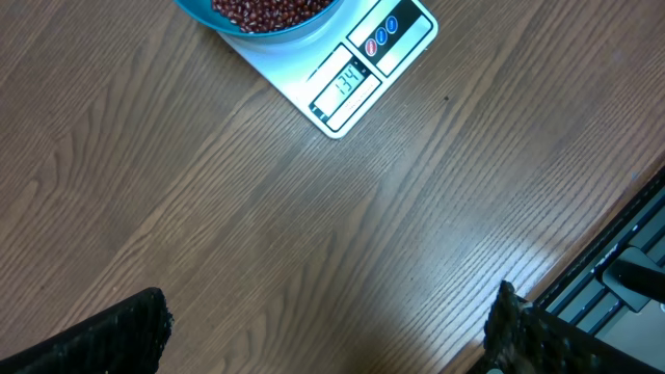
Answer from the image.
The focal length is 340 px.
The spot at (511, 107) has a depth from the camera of 13 inches.
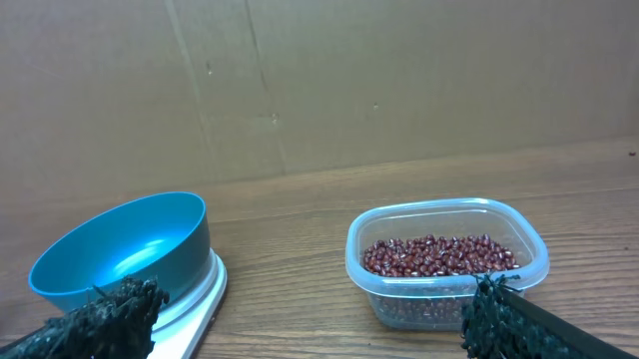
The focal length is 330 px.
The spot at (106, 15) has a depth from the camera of 23 inches.
